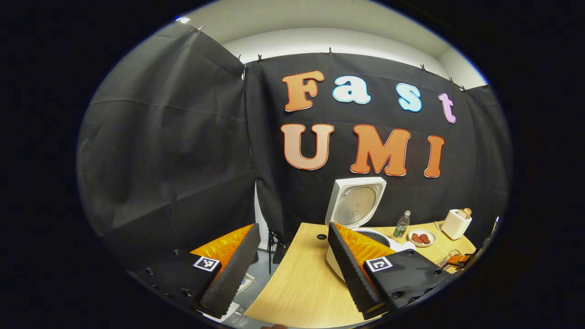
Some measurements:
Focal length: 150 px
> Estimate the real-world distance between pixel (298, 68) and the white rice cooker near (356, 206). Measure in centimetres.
Approximately 101.0 cm.
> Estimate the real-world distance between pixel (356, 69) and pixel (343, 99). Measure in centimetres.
Approximately 29.5 cm.
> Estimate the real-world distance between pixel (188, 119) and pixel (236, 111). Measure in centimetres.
Approximately 40.7 cm.
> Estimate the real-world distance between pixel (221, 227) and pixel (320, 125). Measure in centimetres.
Approximately 82.9 cm.
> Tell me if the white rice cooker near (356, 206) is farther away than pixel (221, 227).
No.
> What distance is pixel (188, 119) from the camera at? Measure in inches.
Approximately 19.0 in.
